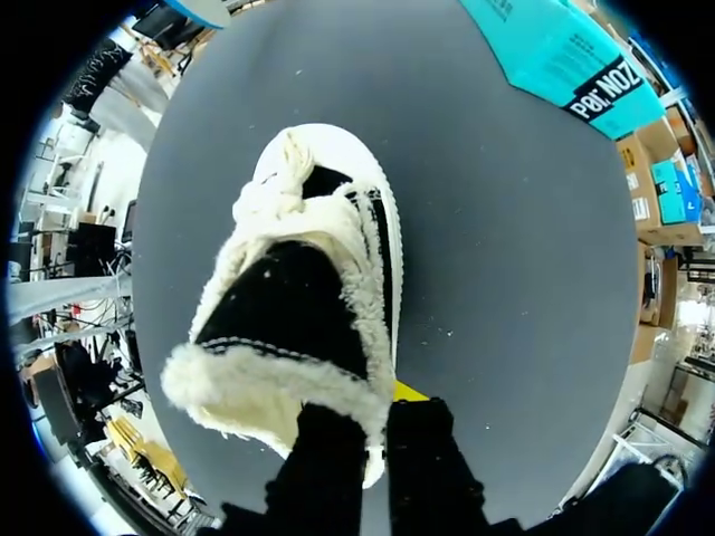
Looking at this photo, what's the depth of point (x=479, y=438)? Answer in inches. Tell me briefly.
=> 7.0 inches, roughly.
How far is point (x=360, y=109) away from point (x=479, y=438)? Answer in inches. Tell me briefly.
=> Around 12.8 inches, point to point.
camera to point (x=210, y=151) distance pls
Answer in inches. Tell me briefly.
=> The depth is 6.4 inches.
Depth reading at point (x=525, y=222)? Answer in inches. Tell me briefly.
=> Close to 6.6 inches.
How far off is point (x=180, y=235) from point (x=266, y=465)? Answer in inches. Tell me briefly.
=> The distance is about 10.0 inches.
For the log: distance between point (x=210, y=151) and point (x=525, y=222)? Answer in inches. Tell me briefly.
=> They're about 12.0 inches apart.
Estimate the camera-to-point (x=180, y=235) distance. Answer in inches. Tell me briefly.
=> Around 6.6 inches.
